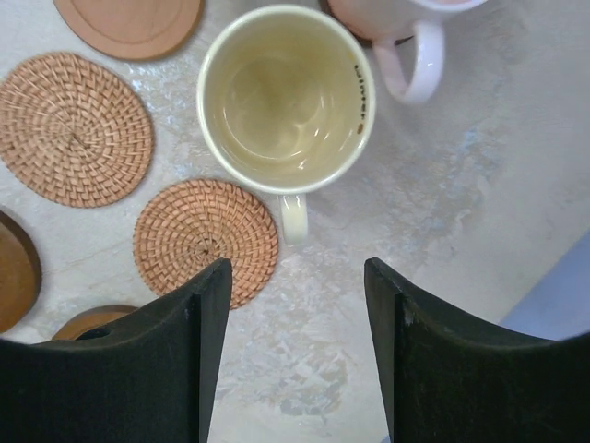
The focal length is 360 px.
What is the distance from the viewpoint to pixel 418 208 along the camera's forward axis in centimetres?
29.7

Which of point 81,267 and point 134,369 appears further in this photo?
point 81,267

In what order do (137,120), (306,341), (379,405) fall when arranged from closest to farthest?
(137,120) → (306,341) → (379,405)

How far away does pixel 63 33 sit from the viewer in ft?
0.740

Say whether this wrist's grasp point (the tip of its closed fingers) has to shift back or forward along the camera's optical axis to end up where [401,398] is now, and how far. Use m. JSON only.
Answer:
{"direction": "back", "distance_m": 0.053}

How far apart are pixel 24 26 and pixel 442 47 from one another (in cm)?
24.8

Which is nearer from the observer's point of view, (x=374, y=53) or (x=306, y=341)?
(x=374, y=53)

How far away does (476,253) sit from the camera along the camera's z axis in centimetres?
31.8

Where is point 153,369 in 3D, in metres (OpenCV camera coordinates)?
(-0.029, 0.028, 0.071)

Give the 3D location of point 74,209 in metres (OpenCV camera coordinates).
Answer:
(-0.162, -0.012, 0.256)

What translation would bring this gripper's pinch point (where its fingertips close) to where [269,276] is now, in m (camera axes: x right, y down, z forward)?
(-0.024, 0.024, 0.138)

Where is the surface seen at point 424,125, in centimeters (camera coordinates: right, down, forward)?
(9.5, -7.7, 27.8)

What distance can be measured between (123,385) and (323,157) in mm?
159

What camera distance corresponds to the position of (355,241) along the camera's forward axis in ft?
0.973

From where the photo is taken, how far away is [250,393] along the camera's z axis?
323 mm

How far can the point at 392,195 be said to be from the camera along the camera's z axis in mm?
290

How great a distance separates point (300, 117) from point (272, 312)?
6.21 inches

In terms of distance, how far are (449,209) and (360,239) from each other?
0.079 m

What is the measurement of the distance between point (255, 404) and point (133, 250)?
0.579 feet

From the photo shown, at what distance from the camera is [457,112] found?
11.00 inches

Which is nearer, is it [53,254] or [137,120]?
[137,120]

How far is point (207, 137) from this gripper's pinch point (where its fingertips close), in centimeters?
6.8

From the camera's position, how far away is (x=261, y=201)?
275 millimetres

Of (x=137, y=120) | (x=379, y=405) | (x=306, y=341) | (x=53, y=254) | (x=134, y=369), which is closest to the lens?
(x=134, y=369)

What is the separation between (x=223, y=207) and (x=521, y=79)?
251 mm

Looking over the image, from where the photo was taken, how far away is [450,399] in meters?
0.065

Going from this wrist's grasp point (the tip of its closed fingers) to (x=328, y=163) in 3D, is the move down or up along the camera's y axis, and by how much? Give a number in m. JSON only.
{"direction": "up", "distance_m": 0.047}
